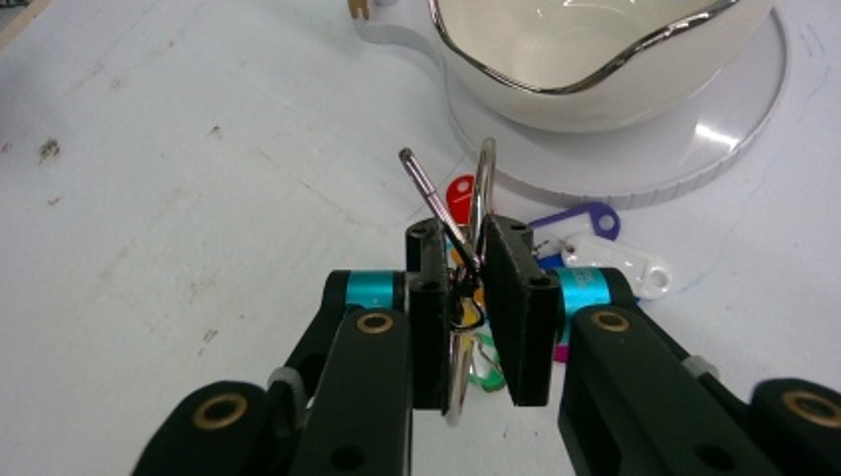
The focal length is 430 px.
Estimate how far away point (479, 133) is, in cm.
22.6
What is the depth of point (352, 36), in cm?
29.8
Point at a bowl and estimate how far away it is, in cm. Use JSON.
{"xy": [576, 64], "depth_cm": 22.6}
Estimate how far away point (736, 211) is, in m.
0.193
